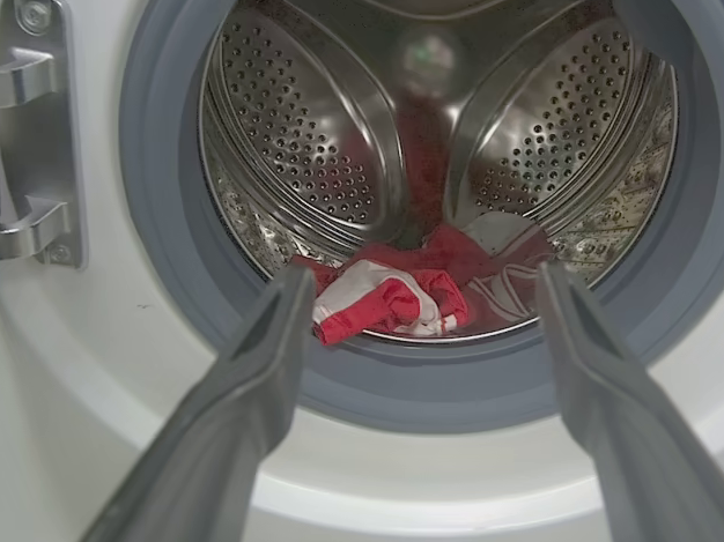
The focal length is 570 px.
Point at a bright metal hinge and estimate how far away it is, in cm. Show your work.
Position in the image: (21, 90)
Endpoints: (2, 0), (22, 257)
Apparent size = sqrt((22 - 2)^2 + (257 - 0)^2) = 258 px
Real size ≈ 12.0 cm
Distance from the camera = focal length * real size / apparent size = 570 * 12.0 / 258 = 26.5 cm
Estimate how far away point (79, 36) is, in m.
0.265
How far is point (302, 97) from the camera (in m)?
0.670
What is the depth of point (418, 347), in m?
0.455
